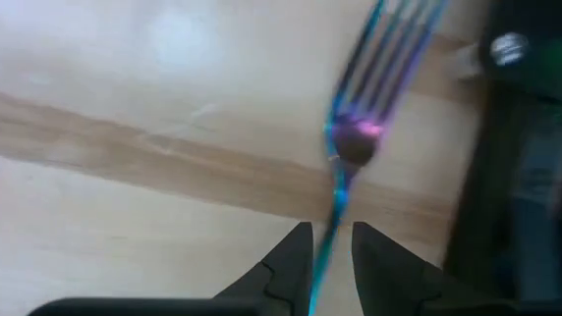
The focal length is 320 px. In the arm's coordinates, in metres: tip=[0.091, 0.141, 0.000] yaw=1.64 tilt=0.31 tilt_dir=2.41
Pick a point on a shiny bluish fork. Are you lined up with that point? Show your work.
Shiny bluish fork: at (355, 138)
Spot straight below the gripper: (317, 218)
Gap right in the picture ~ 0.015 m
Gap up in the picture ~ 0.031 m
Picture right, in the arm's axes = (cos(yaw), sin(yaw)) = (cos(1.64), sin(1.64)) = (-0.069, 0.998)
Picture up, in the arm's axes = (-sin(yaw), cos(yaw)) = (-0.998, -0.069)
Move = gap right * picture right + gap up * picture up = 0.015 * (-0.069, 0.998) + 0.031 * (-0.998, -0.069) = (-0.032, 0.013) m
Target = tip + move = (0.091, 0.141) + (-0.032, 0.013) = (0.059, 0.154) m
Distance to move = sqrt((-0.032)**2 + 0.013**2) = 0.035 m
Lined up (within 0.02 m)? 0.035 >= 0.02, so no
